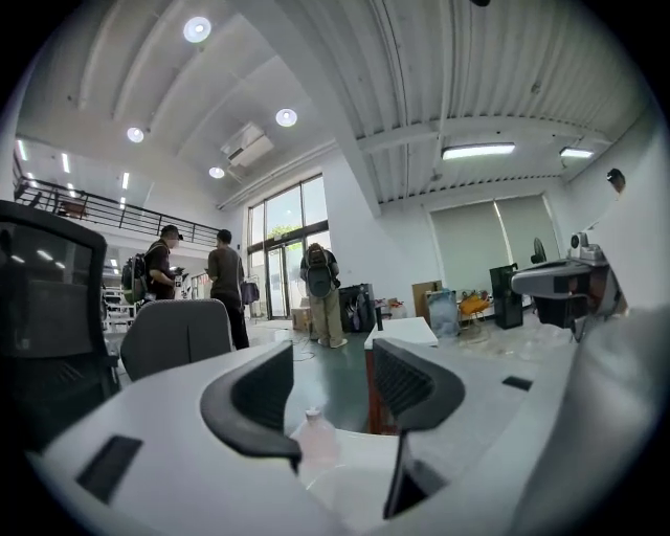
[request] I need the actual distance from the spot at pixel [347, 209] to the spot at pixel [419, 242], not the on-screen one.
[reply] 6.3 feet
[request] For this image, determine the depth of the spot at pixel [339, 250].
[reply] 12.5 feet
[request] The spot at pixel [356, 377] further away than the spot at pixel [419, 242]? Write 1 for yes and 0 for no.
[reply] 0
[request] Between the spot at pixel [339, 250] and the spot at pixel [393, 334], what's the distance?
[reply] 9.8 feet
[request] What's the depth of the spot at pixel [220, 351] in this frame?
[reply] 1.6 feet
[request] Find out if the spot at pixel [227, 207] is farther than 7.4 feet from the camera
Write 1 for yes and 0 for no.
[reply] 1
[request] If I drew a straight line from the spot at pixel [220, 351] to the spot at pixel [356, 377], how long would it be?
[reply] 4.0 feet
